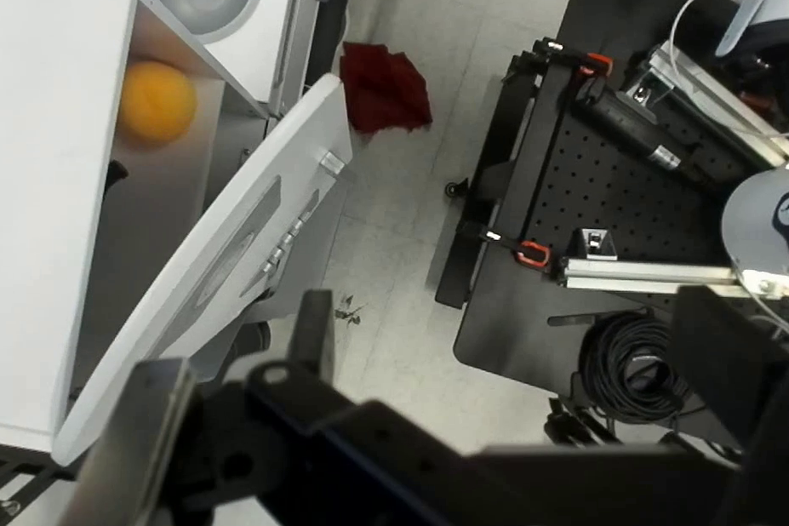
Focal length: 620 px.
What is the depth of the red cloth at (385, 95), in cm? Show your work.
True span ≈ 20.7 cm
Edges: (376, 45), (391, 127)
Apparent span = √((391 - 376)² + (127 - 45)²) = 83 px
Distance = focal length × true span / apparent span = 620 × 20.7 / 83 = 154.6 cm
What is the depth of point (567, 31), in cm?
85.4
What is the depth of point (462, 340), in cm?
86.9
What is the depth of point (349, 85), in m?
1.597
